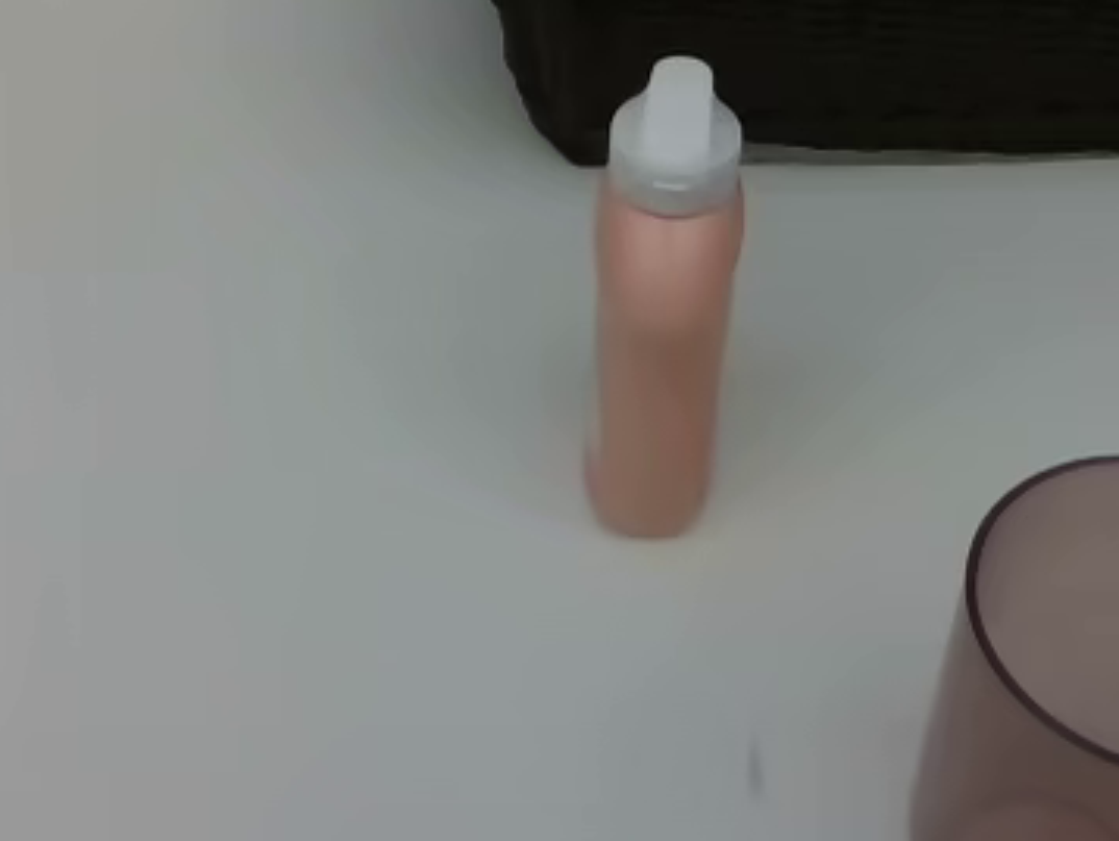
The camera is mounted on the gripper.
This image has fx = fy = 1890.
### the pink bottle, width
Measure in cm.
3.0 centimeters

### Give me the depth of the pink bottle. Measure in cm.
41.9 centimeters

